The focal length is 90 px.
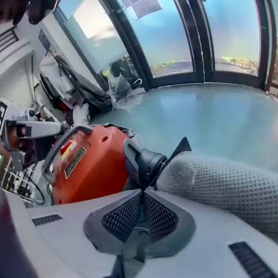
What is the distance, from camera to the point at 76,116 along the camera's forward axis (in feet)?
4.827

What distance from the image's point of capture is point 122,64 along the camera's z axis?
51.56 inches

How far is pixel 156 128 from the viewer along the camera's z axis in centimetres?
73.9

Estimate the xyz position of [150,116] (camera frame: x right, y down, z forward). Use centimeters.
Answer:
(11.5, -23.0, 88.7)

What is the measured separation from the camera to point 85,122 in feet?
4.780

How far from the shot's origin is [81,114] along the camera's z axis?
1501 millimetres

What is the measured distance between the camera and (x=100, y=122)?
131.0 centimetres

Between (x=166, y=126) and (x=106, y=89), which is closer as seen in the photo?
(x=166, y=126)

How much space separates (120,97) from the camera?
130.9cm

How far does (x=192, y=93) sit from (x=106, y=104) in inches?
49.96

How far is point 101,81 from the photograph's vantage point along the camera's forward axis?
5.251ft

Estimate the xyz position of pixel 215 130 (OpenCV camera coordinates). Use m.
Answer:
(0.515, -0.062, 0.497)

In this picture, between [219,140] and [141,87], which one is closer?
[219,140]

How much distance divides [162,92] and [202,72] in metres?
0.561

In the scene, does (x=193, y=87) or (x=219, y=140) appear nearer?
(x=219, y=140)

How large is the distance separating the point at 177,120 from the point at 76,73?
1.557 meters

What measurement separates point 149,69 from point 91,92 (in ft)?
3.097
